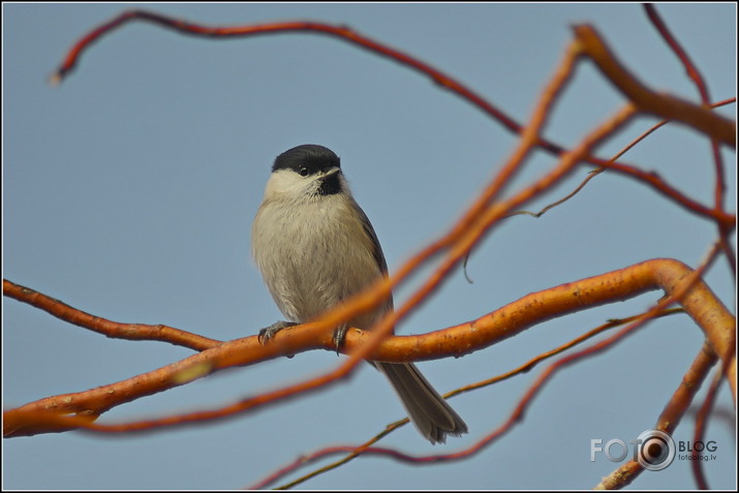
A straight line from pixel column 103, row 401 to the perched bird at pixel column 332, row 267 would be 14.7cm long.
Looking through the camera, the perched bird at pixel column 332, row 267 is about 40.2cm away.
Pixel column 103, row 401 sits 26.5cm from the camera.
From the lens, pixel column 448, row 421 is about 39.4cm away.
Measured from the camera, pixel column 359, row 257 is 40.9cm away.
